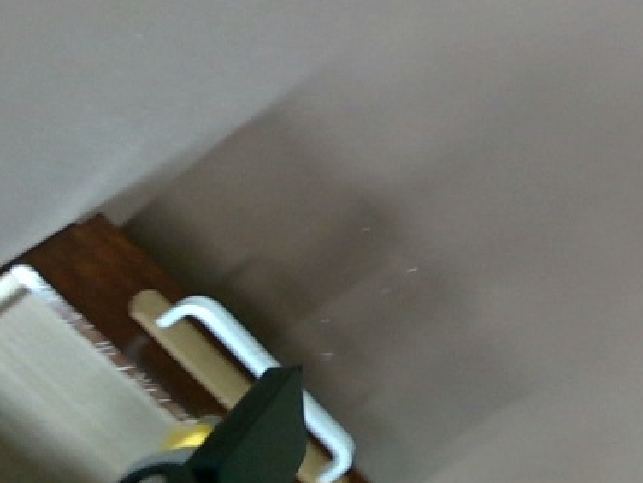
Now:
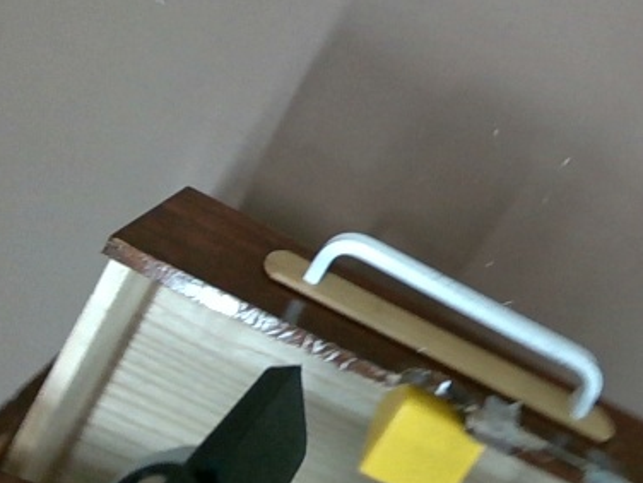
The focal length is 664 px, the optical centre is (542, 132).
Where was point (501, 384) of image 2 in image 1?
hidden
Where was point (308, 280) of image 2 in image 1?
[159, 323]
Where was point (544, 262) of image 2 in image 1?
[368, 335]
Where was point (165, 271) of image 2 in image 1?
[50, 294]
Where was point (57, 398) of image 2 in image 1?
out of view
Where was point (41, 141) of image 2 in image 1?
[1, 99]
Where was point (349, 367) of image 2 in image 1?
[162, 404]
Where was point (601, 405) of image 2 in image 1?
[350, 475]
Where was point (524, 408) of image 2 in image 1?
hidden
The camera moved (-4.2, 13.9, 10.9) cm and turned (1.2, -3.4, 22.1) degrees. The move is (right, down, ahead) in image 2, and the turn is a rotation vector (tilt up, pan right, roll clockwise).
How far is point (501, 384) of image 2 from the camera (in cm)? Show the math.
Match in image 1: hidden, so can't triangulate
Depth ~ 34.4 cm
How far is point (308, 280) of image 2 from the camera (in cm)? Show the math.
Match in image 1: (159, 323)
Lens distortion: small
Corrected for the turn = (159, 323) rotated by (-1.2, 3.4, -22.1) degrees = (305, 453)
Parallax in y = 453 - 280 = 173 px
Pixels from centre = 453 - 132 = 321 px
Depth = (focal length * move down - pixels from centre * move ahead) / parallax = (664 * 13.9 - 321 * 10.9) / 173 = (9229.6 - 3498.9) / 173 = 5730.7 / 173 = 33.1 cm
